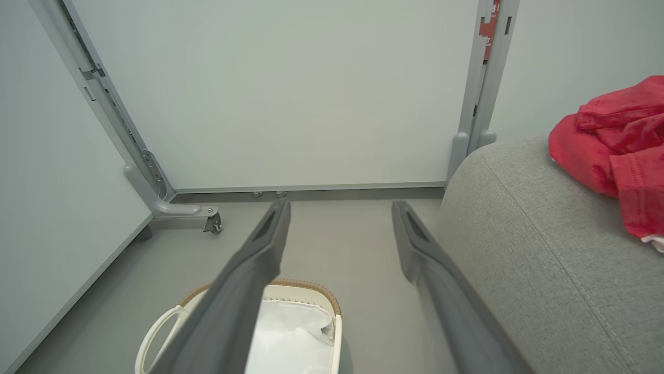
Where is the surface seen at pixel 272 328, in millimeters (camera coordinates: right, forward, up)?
(-114, 487, -275)

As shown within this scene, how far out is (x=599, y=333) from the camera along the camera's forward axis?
0.616ft

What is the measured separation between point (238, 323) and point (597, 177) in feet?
1.191

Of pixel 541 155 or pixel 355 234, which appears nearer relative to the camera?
pixel 541 155

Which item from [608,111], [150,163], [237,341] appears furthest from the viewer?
[150,163]

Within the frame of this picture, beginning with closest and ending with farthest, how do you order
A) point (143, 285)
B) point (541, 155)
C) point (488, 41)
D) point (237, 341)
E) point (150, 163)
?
point (237, 341) < point (541, 155) < point (488, 41) < point (143, 285) < point (150, 163)

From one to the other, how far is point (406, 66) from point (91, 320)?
39.04 inches

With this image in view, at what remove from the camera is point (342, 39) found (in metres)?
0.585

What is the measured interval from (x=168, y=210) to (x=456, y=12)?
3.031 ft

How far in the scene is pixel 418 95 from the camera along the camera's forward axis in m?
0.637

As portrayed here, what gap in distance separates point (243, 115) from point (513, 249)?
2.235 feet

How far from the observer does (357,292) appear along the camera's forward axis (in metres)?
0.588

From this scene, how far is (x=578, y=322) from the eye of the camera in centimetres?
20.3

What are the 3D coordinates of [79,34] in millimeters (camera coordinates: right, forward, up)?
(-643, 608, 384)

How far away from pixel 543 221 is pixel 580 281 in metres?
0.074

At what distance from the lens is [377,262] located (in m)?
0.648

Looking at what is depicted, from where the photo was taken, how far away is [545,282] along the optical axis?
23.9cm

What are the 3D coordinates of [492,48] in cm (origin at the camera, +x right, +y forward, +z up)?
(36.7, 57.0, 31.4)

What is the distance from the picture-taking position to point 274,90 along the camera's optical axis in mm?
666

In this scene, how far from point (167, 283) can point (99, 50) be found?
0.645 m

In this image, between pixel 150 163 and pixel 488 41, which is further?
pixel 150 163

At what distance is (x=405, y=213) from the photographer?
0.100 m

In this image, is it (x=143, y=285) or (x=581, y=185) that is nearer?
(x=581, y=185)
